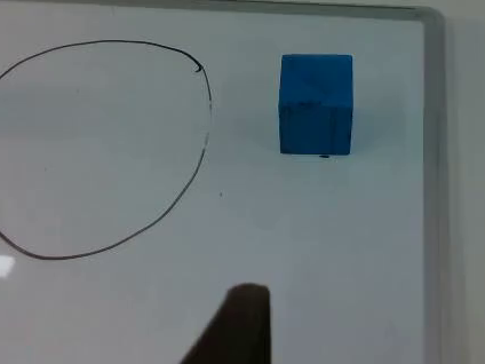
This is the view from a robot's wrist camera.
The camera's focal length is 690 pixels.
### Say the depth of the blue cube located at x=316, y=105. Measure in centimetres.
45.4 centimetres

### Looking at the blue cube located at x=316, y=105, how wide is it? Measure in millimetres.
49 millimetres

